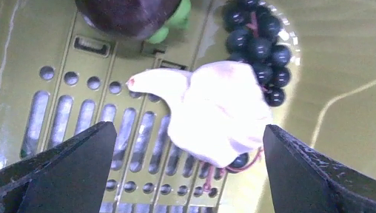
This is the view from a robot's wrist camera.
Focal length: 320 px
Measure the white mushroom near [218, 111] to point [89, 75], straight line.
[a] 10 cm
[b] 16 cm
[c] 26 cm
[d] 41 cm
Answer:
a
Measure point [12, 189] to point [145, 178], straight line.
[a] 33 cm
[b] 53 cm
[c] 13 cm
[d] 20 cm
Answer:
d
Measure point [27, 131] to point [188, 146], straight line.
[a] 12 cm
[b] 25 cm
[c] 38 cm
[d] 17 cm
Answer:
a
